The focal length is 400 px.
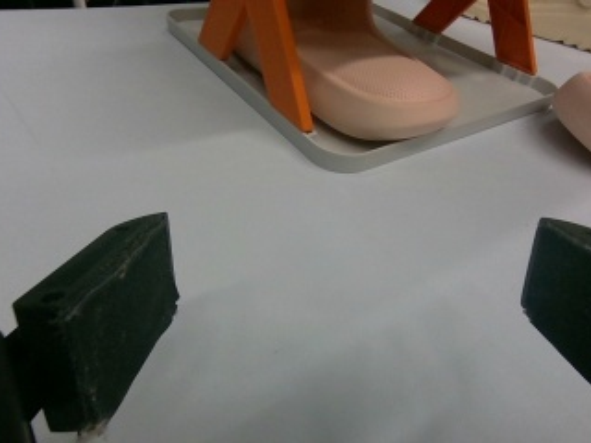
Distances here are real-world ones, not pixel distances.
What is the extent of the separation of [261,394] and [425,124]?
16.6 cm

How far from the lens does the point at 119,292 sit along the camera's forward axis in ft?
0.242

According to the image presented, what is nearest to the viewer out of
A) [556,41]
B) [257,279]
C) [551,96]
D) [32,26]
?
[257,279]

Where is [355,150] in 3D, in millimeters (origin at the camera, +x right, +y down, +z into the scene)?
(35, -41, 231)

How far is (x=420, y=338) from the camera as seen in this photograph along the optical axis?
14.6 centimetres

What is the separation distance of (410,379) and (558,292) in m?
0.065

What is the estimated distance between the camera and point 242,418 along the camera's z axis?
0.120 m

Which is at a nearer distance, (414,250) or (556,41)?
(414,250)

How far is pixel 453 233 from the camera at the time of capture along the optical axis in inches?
7.48

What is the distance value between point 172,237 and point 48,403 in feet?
0.364

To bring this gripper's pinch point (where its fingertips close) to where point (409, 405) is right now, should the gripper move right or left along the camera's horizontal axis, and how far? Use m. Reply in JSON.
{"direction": "right", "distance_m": 0.022}

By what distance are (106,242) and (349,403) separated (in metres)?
0.089

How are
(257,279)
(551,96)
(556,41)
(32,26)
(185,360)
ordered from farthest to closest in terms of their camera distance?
(556,41) > (32,26) > (551,96) > (257,279) > (185,360)

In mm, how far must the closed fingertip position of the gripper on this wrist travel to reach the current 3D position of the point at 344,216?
81

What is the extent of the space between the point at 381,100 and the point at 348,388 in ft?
0.488

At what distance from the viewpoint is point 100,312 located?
68mm

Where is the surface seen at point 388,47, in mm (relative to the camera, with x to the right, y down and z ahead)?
(63, -117, 265)

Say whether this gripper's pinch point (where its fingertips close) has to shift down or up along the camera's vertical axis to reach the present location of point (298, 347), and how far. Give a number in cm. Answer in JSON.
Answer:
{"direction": "down", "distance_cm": 3.7}

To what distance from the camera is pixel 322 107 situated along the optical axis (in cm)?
23.1

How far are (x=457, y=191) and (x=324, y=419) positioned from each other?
5.74 inches

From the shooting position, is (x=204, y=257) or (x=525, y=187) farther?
(x=525, y=187)

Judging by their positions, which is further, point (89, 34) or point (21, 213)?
point (89, 34)

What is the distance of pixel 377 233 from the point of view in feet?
0.609

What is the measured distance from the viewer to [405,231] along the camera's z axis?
188 mm

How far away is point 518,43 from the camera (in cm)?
32.8

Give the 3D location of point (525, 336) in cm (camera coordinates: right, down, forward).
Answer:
(8.8, 4.4, 14.9)

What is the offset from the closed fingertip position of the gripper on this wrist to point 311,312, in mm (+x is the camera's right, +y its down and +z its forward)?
(-9, 28, 38)
